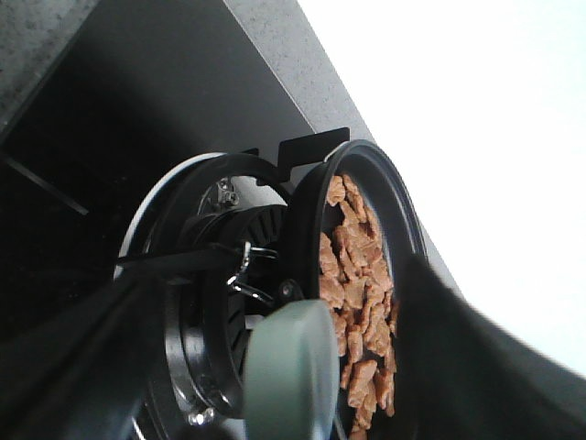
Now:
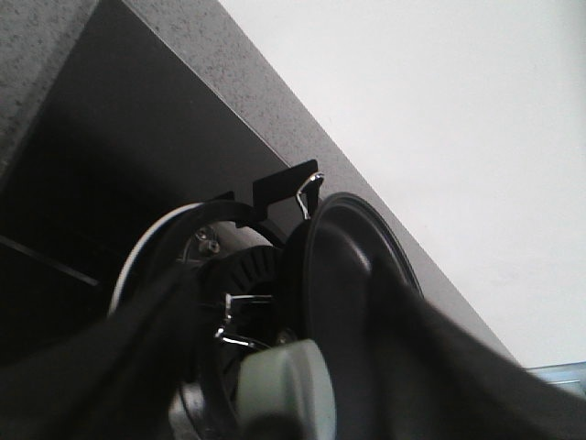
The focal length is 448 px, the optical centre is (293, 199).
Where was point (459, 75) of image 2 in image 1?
[504, 67]
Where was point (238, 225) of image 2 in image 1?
[259, 183]
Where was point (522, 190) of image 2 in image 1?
[545, 197]
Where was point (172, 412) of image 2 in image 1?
[171, 353]
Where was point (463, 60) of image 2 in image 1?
[512, 53]
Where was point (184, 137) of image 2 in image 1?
[218, 84]
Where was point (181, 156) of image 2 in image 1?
[213, 103]
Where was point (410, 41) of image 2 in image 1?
[461, 24]
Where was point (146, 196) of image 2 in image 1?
[173, 136]
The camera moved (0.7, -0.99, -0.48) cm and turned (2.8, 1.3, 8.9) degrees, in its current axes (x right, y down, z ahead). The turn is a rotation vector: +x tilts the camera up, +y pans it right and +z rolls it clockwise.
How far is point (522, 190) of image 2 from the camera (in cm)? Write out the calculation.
Match in image 1: (545, 197)
Lens distortion: small
Without the rotation = (545, 197) rotated by (-2.8, -1.3, -8.9) degrees = (530, 181)
Parallax in y = 181 − 190 = -9 px, too small to triangulate
Estimated depth ≈ 55.0 cm
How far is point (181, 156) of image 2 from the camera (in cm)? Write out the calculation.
Match in image 1: (213, 103)
Lens distortion: small
Without the rotation = (213, 103) rotated by (-2.8, -1.3, -8.9) degrees = (191, 139)
Parallax in y = 139 − 156 = -17 px
Pixels from centre = 139 − 199 = -60 px
Depth = (focal length × move down − pixels from centre × move ahead) ÷ parallax = (448 × (-0.99) − (-60) × (-0.48)) ÷ (-17) = (-443.52 − 28.8) ÷ (-17) = -472.32 ÷ (-17) = 27.8 cm
